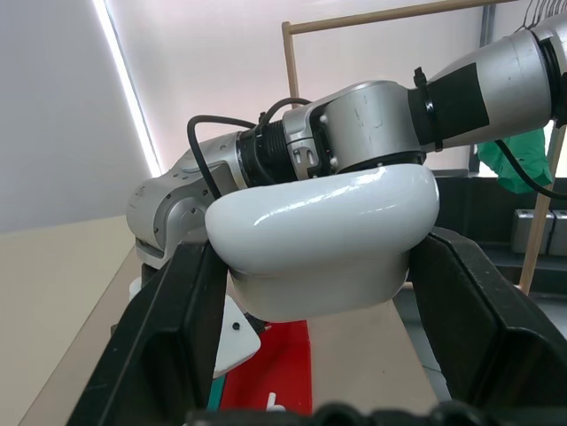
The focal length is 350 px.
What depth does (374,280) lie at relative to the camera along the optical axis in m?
0.093

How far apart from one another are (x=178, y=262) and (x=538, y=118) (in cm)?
25.0

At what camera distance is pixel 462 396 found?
6.9cm

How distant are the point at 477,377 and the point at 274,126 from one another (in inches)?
8.64

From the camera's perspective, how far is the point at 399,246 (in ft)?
0.262

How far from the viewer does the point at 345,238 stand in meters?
0.077

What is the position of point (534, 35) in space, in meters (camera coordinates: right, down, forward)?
(0.157, -0.111, 0.211)

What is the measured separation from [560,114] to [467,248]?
0.208 meters

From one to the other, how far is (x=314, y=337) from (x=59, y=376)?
249 mm

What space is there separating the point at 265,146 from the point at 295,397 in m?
0.199

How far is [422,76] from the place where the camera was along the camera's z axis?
0.786ft

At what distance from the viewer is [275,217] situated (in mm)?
77

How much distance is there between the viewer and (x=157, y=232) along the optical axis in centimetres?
23.0

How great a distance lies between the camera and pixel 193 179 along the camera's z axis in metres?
0.241

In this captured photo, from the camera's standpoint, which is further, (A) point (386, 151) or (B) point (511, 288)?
(A) point (386, 151)

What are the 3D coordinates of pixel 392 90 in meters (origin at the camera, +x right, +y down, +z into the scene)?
(0.072, -0.081, 0.225)

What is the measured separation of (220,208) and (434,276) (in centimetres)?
5.3

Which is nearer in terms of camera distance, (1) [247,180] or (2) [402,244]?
(2) [402,244]

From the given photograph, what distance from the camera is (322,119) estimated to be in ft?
0.781

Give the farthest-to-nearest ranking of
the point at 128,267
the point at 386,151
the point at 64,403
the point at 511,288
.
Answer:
the point at 128,267
the point at 64,403
the point at 386,151
the point at 511,288

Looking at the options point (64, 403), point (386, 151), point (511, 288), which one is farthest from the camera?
point (64, 403)

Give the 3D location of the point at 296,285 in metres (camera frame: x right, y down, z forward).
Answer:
(0.004, 0.019, 0.091)

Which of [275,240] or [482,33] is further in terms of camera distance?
[482,33]
